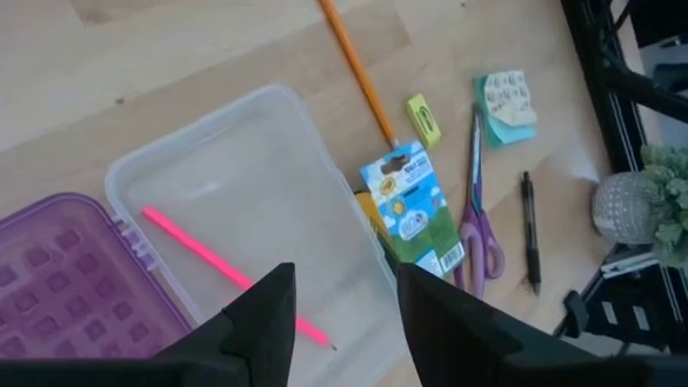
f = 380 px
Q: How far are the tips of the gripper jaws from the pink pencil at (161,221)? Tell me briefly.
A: 16.2 centimeters in a straight line.
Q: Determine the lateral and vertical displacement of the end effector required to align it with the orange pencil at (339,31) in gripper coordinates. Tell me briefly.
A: Move 0.9 centimeters to the right and 9.1 centimeters up.
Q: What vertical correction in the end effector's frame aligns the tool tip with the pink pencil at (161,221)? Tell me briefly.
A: Move 2.8 centimeters down.
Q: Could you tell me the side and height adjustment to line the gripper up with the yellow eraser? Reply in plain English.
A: 8.3 centimeters to the right and 3.0 centimeters up in the end effector's frame.
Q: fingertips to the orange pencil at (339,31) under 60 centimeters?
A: yes
